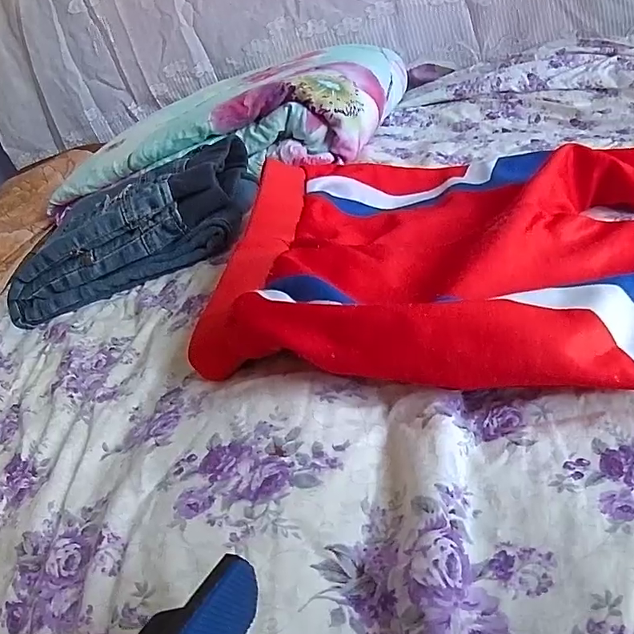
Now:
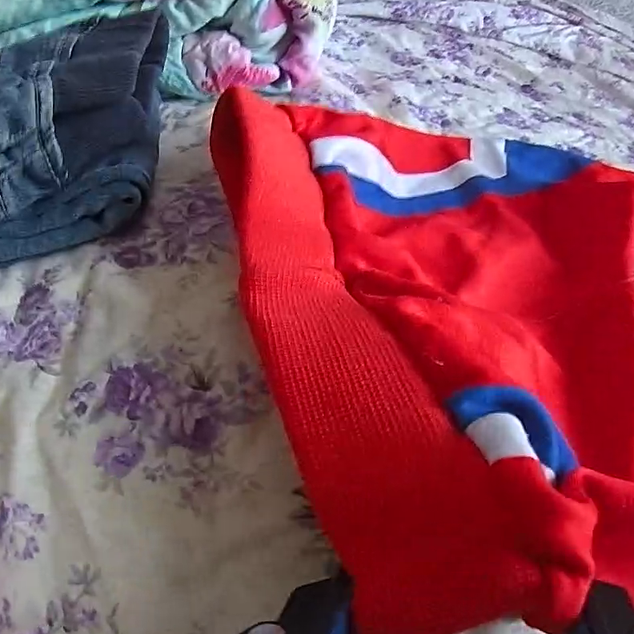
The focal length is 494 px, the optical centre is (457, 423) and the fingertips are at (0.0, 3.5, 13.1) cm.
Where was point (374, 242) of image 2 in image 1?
[322, 224]
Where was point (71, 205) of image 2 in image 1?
[189, 241]
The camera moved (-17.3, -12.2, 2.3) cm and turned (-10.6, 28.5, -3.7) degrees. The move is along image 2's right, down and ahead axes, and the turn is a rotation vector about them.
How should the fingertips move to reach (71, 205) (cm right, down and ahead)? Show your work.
Match in image 1: (189, 241)
Lens distortion: too large to triangulate
Depth by eye ≈ 14.0 cm
Right of the camera ≈ -15.8 cm
Down from the camera ≈ -8.9 cm
Offset = (right, down, depth) - fingertips = (-15.8, -8.9, 14.0) - (0.0, 3.5, 13.1) = (-15.8, -12.4, 0.9) cm
If I closed now, would that point be between the fingertips? no
